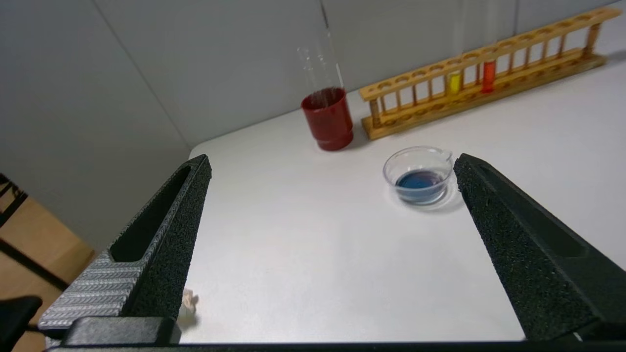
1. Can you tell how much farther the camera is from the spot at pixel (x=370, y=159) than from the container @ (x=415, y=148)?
3.0 inches
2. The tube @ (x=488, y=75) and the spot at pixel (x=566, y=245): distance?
20.8 inches
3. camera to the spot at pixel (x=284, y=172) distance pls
21.9 inches
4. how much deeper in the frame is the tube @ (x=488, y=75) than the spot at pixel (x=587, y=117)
3.1 inches
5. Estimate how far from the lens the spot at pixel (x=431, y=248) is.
14.2 inches
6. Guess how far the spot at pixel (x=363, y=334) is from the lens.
12.2 inches
